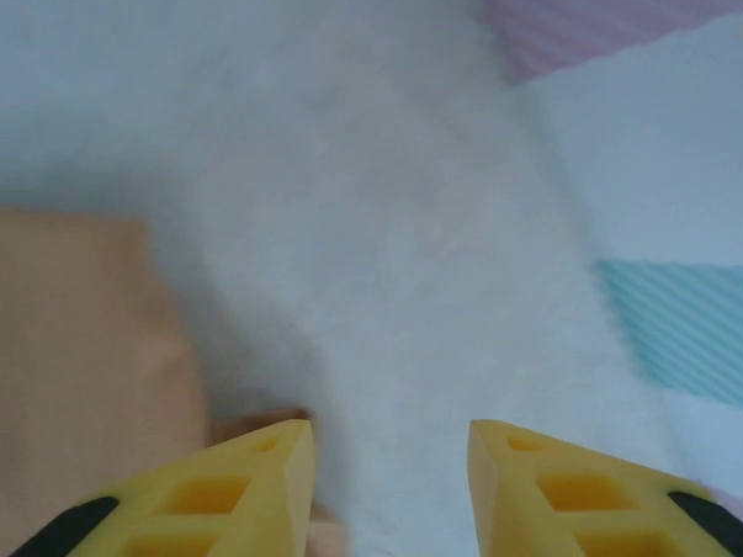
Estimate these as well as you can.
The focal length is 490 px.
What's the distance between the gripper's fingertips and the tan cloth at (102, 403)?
roughly 7.7 cm
